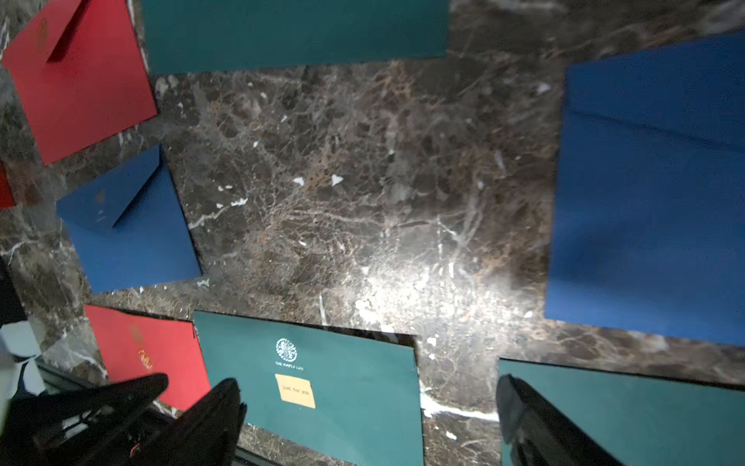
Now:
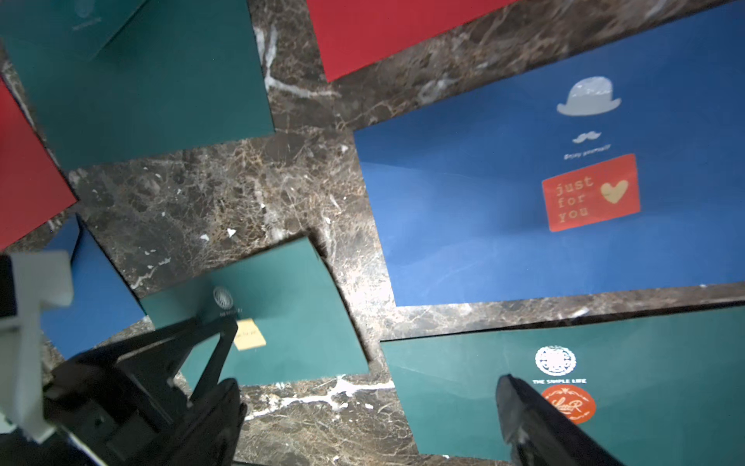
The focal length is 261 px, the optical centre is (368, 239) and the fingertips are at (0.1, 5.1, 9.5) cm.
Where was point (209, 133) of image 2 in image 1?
[347, 46]
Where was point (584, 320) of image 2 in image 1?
out of view
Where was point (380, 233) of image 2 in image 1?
[554, 216]
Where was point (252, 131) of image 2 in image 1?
[409, 49]
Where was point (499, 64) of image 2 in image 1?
out of view
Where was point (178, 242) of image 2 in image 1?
[263, 181]
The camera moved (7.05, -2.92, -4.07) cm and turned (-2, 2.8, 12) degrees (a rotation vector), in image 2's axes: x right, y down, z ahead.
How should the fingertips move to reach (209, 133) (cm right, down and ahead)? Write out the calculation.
In image 1: (347, 46)
Lens distortion: small
Without the rotation = (347, 46) rotated by (2, -2.8, -12) degrees = (291, 40)
Disparity in y = 40 - 133 = -93 px
Pixels from centre = 40 - 239 = -199 px
Depth = (focal length × move down - pixels from centre × move ahead) / disparity = (261 × (-2.92) - (-199) × (-4.07)) / (-93) = (-762.12 - 809.93) / (-93) = -1572.05 / (-93) = 16.9 cm
Right of the camera ≈ -10.3 cm
Down from the camera ≈ -6.4 cm
Offset = (right, down, depth) - fingertips = (-10.3, -6.4, 16.9) - (0.1, 5.1, 9.5) = (-10.4, -11.5, 7.4) cm
Between the fingers? no
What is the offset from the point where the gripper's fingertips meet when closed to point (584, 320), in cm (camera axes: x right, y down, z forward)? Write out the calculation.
In image 1: out of view, so can't triangulate
Depth by eye ≈ 15.1 cm
Right of the camera ≈ 12.5 cm
Down from the camera ≈ 4.4 cm
Offset = (right, down, depth) - fingertips = (12.5, 4.4, 15.1) - (0.1, 5.1, 9.5) = (12.4, -0.7, 5.6) cm
Between the fingers? no
